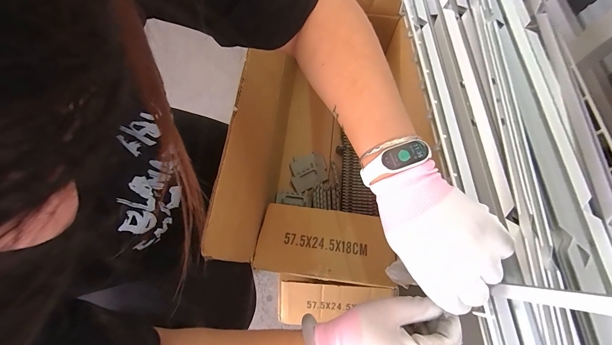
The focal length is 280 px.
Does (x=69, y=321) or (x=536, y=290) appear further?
(x=69, y=321)

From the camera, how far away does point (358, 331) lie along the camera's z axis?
0.274 meters

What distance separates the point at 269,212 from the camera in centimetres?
52.1

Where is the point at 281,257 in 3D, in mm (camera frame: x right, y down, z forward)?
(-41, 142, 469)

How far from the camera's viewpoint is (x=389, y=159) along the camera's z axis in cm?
25.8

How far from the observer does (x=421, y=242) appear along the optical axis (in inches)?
9.76

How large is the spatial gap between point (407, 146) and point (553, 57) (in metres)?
0.237

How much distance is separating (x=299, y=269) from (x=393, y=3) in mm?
592

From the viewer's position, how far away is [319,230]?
1.635 feet

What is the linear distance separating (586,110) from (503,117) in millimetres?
99

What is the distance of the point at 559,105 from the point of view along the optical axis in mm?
309

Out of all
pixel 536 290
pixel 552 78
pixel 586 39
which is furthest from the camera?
pixel 586 39

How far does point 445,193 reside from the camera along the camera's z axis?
0.824ft

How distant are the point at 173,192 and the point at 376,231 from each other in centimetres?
34.1

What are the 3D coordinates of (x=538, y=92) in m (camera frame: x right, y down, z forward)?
(0.263, -0.091, 0.315)

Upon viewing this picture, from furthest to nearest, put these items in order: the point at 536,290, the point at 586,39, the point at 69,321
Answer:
the point at 586,39
the point at 69,321
the point at 536,290

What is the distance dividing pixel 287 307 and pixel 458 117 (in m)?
0.438

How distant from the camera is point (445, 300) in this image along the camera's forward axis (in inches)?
9.85

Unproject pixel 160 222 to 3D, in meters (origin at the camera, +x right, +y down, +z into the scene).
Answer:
(-0.175, 0.060, 0.334)

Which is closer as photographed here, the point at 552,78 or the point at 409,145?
the point at 409,145

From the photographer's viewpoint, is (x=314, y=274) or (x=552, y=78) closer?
(x=552, y=78)

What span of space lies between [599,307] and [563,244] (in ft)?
0.309

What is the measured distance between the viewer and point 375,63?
278mm
